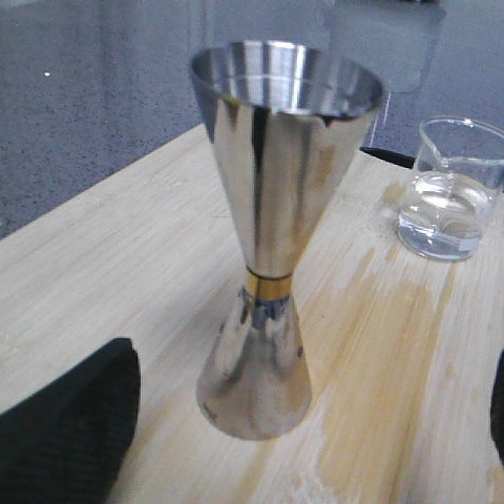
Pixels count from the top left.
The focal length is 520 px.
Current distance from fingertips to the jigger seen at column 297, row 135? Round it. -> 0.05 meters.
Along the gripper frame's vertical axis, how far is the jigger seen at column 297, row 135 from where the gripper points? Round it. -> Up by 0.05 meters.
